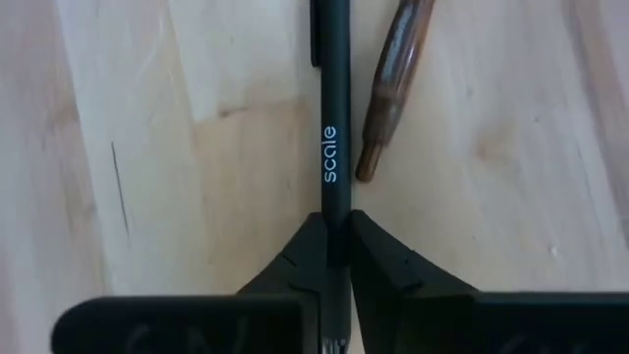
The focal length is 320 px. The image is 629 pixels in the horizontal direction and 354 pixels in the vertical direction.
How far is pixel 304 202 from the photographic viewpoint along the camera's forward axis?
0.095 meters

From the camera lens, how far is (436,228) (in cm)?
9.0

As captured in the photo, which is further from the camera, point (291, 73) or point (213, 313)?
point (291, 73)

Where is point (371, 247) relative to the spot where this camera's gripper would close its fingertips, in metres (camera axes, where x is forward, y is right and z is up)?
(-0.031, 0.004, 0.001)

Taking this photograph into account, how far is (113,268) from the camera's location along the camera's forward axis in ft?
0.340

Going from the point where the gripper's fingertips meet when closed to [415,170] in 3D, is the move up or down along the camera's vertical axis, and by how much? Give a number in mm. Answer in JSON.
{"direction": "up", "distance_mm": 20}

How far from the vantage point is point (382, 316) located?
0.225ft

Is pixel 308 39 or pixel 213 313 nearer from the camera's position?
pixel 213 313

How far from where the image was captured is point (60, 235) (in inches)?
4.16

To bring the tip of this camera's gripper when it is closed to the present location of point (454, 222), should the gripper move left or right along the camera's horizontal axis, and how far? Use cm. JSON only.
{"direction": "right", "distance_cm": 2.9}

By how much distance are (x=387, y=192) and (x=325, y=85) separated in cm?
3.5

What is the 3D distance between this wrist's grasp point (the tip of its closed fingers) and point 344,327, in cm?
3.0

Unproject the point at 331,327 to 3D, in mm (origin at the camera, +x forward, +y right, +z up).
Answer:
(92, 5, -43)

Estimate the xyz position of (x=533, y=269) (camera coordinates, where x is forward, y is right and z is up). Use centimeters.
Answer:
(8.8, 6.1, -2.6)

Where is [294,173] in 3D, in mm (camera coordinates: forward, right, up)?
(95, -6, 1)

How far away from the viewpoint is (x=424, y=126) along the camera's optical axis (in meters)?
0.089

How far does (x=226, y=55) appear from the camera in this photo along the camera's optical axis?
0.313 feet

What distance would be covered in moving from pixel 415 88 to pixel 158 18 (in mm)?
82

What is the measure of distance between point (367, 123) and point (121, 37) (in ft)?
0.274

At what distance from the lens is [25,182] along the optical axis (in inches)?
4.20

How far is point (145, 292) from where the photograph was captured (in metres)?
0.103

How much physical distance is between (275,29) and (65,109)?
7.5 cm

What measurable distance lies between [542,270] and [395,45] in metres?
0.074

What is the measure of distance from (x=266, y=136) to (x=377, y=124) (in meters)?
0.033

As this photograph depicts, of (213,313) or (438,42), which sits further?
(438,42)
